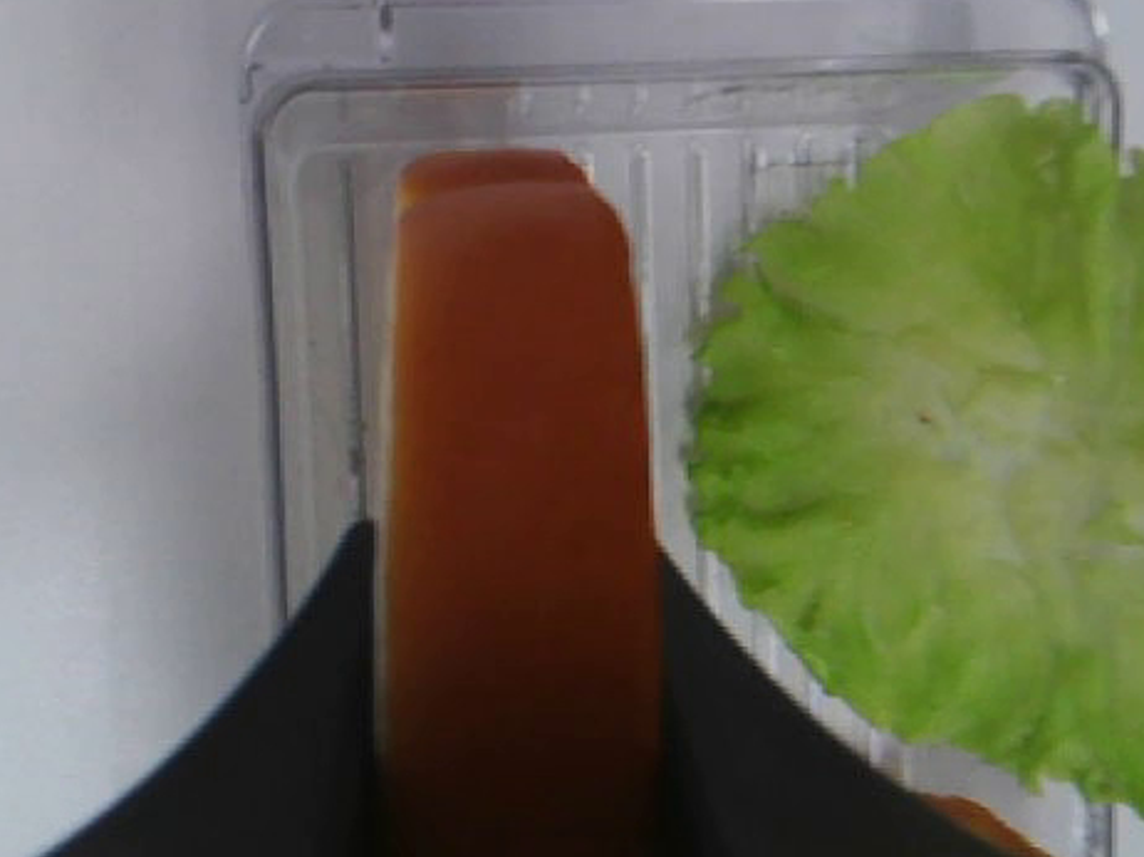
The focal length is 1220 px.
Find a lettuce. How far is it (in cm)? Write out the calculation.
Location: (986, 454)
Edges: (987, 100), (987, 756)
Apparent size = 756 - 100 = 656 px
Physical size ≈ 11.5 cm
Depth = focal length * physical size / apparent size = 1220 * 11.5 / 656 = 21.4 cm
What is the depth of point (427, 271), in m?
0.085
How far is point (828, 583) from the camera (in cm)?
23.0
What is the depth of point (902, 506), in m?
0.223
